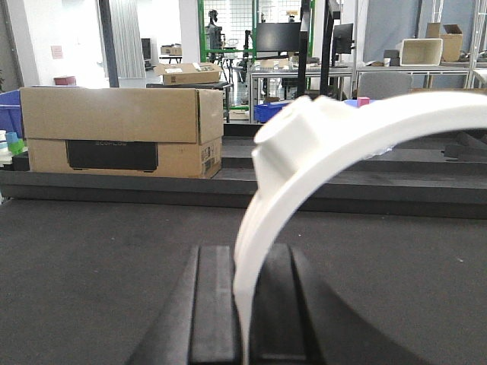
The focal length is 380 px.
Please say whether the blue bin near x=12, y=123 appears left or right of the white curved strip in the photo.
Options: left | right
left

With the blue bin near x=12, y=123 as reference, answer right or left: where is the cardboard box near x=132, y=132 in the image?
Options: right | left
right

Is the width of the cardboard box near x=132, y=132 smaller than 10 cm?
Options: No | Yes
No

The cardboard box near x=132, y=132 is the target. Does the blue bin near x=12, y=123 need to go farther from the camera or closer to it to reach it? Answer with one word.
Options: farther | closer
closer

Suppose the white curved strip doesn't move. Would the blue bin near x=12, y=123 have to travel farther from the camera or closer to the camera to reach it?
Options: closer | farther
closer

